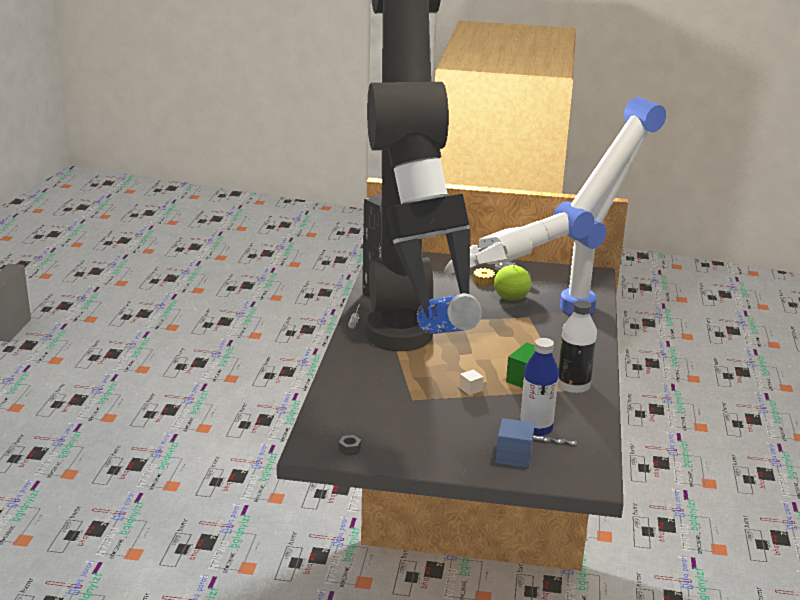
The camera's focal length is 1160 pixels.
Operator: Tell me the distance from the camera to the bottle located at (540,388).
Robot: Maybe 1.89 meters.
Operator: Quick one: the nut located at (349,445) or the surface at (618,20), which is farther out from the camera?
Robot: It would be the surface at (618,20).
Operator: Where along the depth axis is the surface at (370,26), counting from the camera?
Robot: 4.56 meters from the camera.
